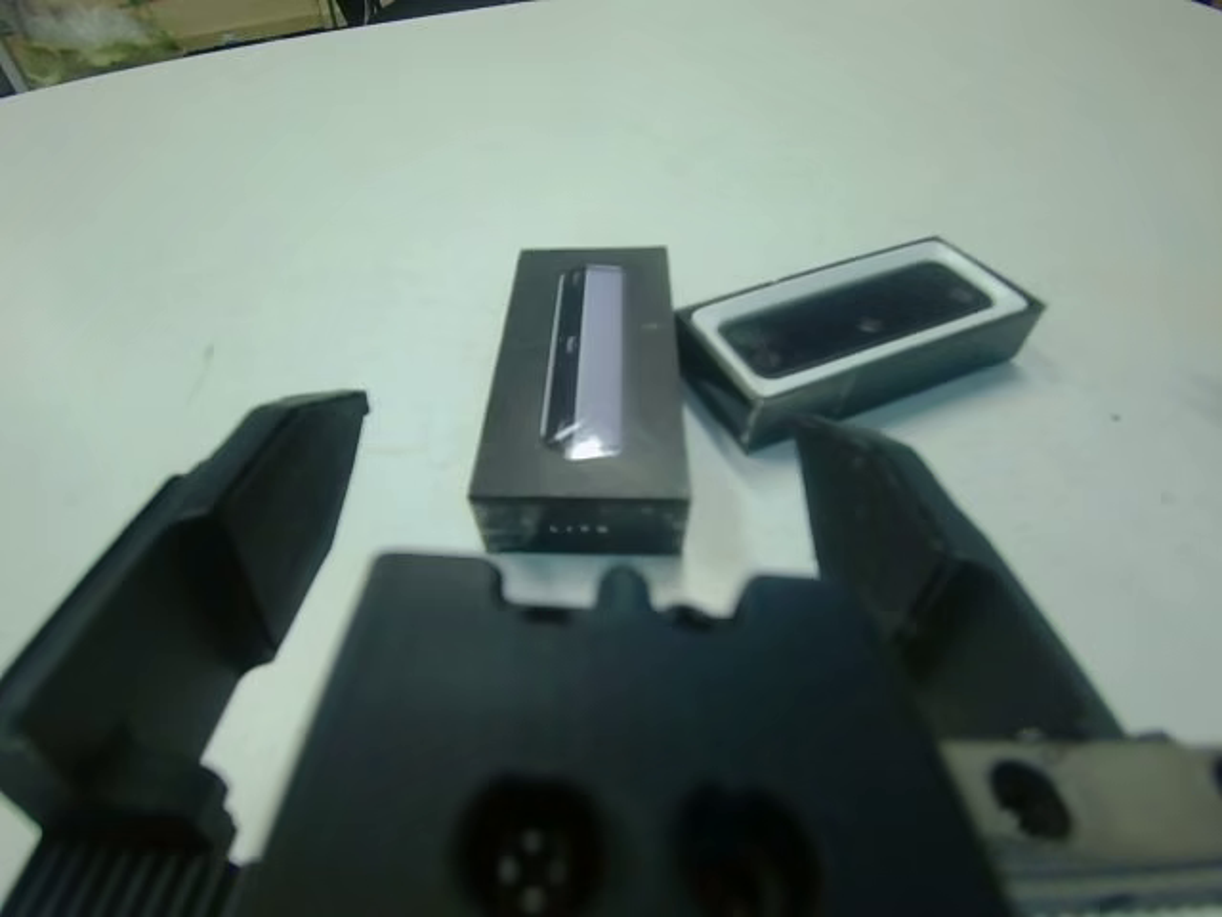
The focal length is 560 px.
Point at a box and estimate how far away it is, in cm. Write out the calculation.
Position in the image: (583, 453)
Opposite edges: (489, 401), (680, 401)
Size in pixels = 680 - 489 = 191 px
True size: about 5.1 cm
Depth = focal length * true size / size in pixels = 560 * 5.1 / 191 = 15.0 cm
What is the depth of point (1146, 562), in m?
0.131
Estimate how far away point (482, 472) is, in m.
0.135
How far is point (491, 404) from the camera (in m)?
0.151
